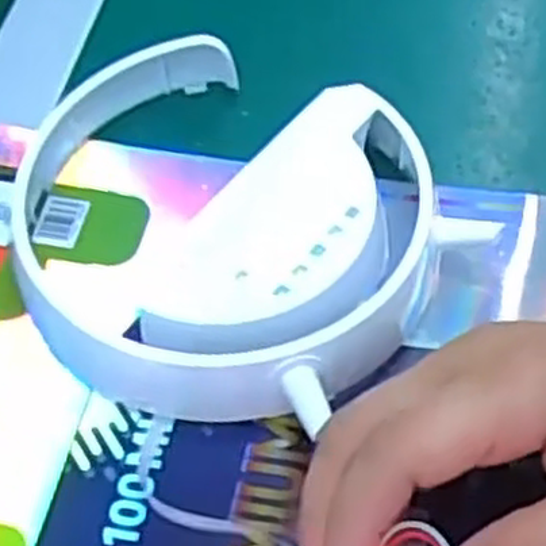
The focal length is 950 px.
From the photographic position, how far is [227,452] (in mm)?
315

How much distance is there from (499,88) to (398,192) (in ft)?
0.244

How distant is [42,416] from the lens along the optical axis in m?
0.329

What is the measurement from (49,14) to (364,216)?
1.023 feet

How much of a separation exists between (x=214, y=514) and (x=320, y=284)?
0.082 m

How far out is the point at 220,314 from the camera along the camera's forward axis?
1.023ft

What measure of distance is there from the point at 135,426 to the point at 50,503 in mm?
36

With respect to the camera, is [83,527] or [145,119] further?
[145,119]

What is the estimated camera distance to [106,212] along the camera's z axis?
0.378 metres

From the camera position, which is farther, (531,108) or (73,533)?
(531,108)

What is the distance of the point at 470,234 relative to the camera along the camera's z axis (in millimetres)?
329

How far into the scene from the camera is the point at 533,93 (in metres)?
0.402

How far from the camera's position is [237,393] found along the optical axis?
305 mm

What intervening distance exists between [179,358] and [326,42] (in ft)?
0.712

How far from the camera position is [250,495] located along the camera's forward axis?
30.5 cm

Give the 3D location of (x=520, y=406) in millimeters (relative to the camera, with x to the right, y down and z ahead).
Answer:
(63, 34, 237)

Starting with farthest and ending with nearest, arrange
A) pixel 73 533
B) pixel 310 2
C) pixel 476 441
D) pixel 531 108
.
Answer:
pixel 310 2 → pixel 531 108 → pixel 73 533 → pixel 476 441

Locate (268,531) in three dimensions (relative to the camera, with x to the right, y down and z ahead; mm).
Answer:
(-1, 81, 298)

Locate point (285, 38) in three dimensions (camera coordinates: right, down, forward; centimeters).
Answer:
(0.7, -11.5, 47.0)

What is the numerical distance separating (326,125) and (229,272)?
0.073 m

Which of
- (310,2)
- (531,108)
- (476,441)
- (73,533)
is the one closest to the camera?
(476,441)

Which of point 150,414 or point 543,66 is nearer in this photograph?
point 150,414

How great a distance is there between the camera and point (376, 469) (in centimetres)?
24.0
